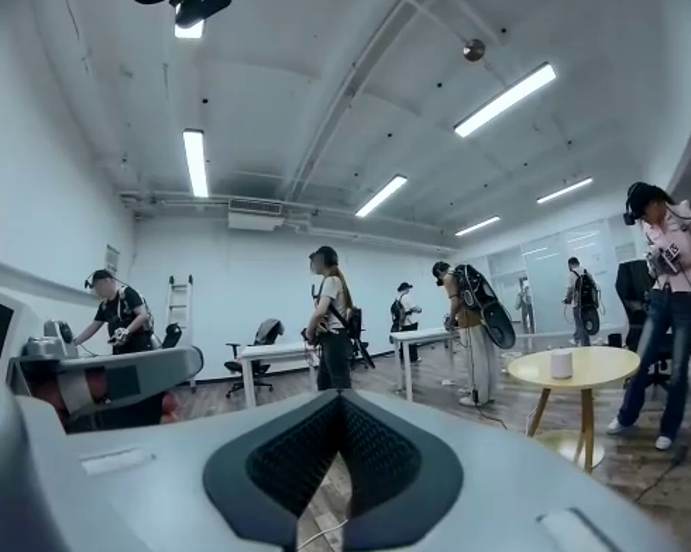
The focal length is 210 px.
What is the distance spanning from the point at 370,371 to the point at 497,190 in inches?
194.85

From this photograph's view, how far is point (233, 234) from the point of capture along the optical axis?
370.1cm

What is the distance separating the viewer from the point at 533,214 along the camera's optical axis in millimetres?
3990

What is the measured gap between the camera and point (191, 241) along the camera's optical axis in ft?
10.903

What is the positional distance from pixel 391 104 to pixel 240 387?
436.6 centimetres

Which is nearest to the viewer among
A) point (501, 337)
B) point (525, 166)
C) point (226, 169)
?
point (501, 337)

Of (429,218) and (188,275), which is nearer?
(188,275)

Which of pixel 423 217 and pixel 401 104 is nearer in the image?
pixel 401 104

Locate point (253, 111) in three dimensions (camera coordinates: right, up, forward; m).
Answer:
(-1.080, 1.956, 2.061)

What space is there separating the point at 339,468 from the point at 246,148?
366.5 cm

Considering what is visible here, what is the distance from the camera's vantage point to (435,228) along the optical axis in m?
5.352

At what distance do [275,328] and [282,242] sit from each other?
1785mm

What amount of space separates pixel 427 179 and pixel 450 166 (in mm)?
531

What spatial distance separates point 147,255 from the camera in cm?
292.1

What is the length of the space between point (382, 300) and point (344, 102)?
3.906 meters

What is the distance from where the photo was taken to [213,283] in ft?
11.021

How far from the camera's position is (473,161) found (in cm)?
341.5

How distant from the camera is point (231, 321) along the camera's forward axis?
132.22 inches

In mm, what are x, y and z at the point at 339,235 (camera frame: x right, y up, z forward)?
(-134, 847, 4425)

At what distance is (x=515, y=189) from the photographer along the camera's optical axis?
4.112 meters

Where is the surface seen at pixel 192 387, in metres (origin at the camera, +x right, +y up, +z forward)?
(-2.383, -1.719, 2.620)

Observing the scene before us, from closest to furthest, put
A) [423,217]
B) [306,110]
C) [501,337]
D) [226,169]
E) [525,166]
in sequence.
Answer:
1. [501,337]
2. [306,110]
3. [226,169]
4. [525,166]
5. [423,217]

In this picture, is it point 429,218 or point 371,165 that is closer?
point 371,165
